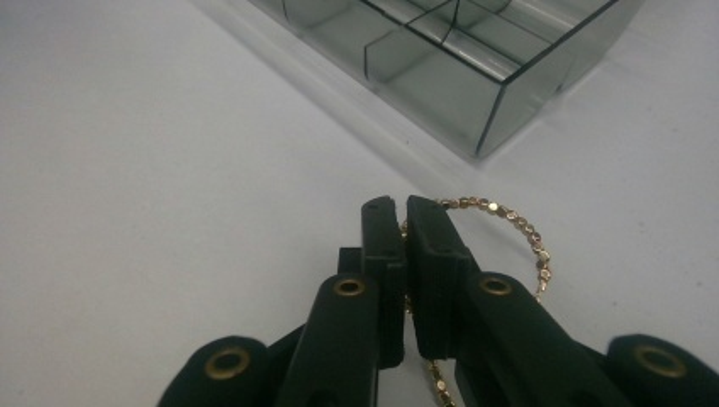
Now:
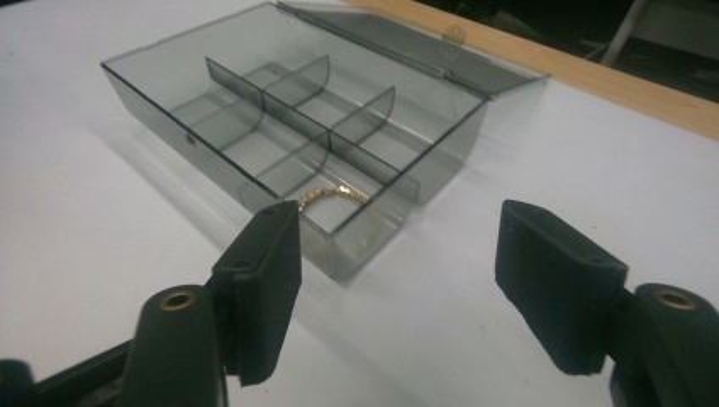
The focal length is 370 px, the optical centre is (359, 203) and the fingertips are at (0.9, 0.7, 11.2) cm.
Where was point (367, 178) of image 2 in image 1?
[499, 56]
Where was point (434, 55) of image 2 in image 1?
out of view
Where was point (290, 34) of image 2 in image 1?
out of view
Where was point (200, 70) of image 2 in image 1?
out of view
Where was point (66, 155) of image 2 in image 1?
[160, 18]
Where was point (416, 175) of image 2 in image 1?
[572, 48]
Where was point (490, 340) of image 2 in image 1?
[651, 237]
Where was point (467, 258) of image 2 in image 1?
[616, 152]
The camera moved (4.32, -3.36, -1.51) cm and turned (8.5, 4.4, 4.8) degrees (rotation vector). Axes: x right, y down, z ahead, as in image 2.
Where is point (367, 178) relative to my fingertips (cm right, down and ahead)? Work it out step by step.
In image 1: (499, 56)
Lens distortion: small
Corrected for the turn = (499, 56) rotated by (-8.5, -4.4, -4.8) degrees = (452, 110)
Shift in x = 452 - 367 = 85 px
Pixels from centre = 452 - 359 = 93 px
Depth = (focal length * move right - pixels from centre * move ahead) / shift = (370 * 4.32 - 93 * (-1.51)) / 85 = (1598.4 - (-140.43)) / 85 = 1738.83 / 85 = 20.5 cm
Right of the camera = (x - centre x) * depth / focal length = (367 - 359) * 20.5 / 370 = 0.4 cm
Down from the camera = (y - centre y) * depth / focal length = (178 - 203) * 20.5 / 370 = -1.4 cm
From the fingertips = (right, down, depth) - fingertips = (0.4, -1.4, 20.5) - (0.9, 0.7, 11.2) = (-0.5, -2.1, 9.3) cm
Between the fingers? no
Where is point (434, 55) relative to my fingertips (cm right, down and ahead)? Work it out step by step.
In image 1: out of view, so can't triangulate
Depth ~ 30.9 cm
Right of the camera ~ 6.4 cm
Down from the camera ~ -12.5 cm
From the fingertips = (right, down, depth) - fingertips = (6.4, -12.5, 30.9) - (0.9, 0.7, 11.2) = (5.5, -13.2, 19.7) cm
Between the fingers? no
